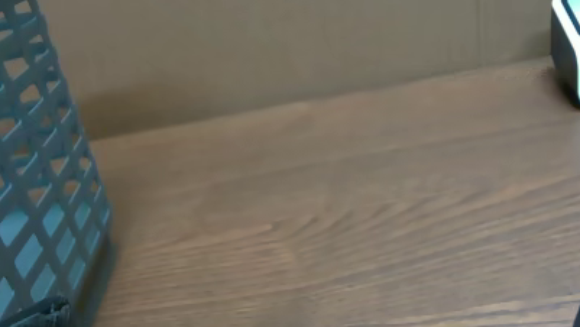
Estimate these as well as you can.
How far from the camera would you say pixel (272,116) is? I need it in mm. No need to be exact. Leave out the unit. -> 599
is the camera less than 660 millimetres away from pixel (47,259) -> Yes.
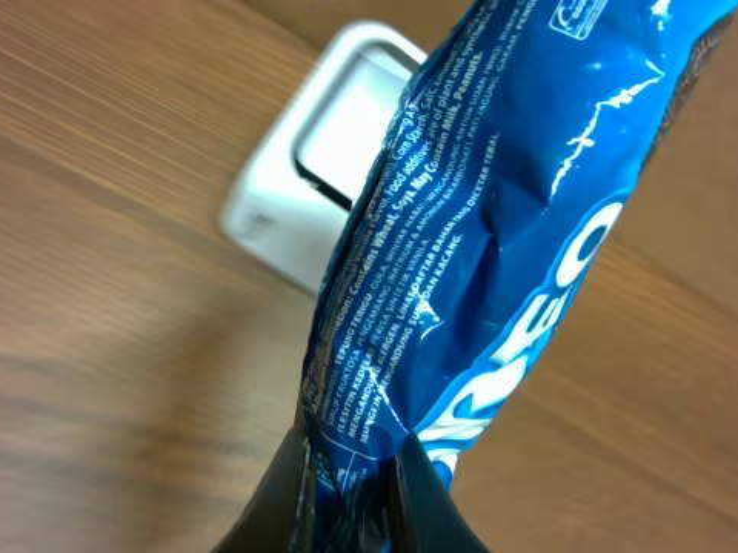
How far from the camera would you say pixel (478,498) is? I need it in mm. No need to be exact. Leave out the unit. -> 301
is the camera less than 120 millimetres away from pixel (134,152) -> No.
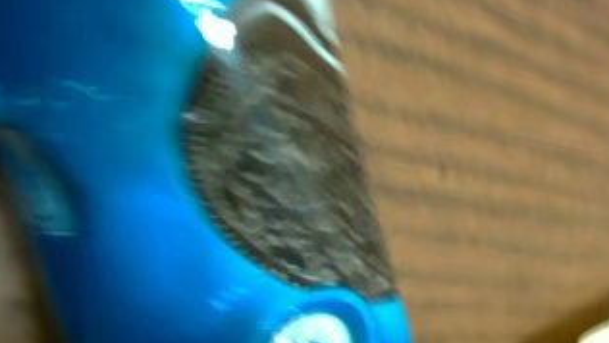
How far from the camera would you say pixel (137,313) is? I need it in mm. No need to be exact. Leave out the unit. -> 94
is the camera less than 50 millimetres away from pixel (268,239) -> No.
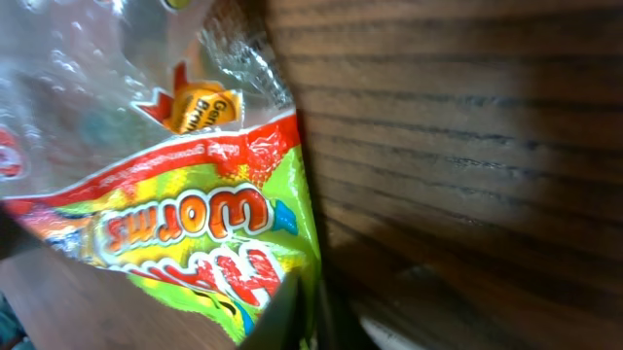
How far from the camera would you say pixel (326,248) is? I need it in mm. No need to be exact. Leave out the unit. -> 97
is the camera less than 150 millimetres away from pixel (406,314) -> Yes.
